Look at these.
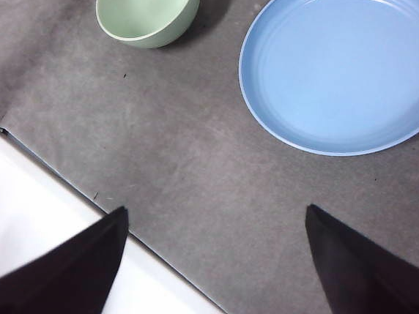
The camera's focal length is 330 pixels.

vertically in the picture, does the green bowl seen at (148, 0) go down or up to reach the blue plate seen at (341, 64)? Down
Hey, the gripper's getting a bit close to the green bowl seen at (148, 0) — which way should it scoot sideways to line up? Left
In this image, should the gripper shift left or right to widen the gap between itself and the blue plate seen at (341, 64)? Left
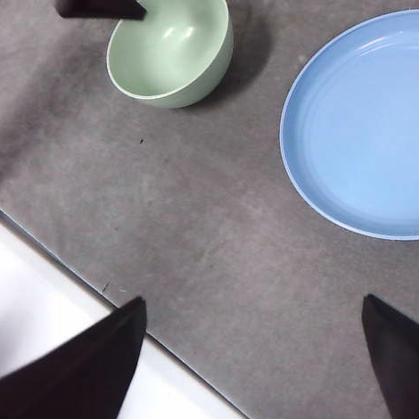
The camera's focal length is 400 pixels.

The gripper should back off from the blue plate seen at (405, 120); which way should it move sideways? Left
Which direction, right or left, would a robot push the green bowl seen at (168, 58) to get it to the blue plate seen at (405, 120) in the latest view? Right
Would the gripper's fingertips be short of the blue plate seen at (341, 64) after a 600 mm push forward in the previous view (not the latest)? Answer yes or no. No
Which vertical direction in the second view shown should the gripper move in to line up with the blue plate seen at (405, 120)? Up
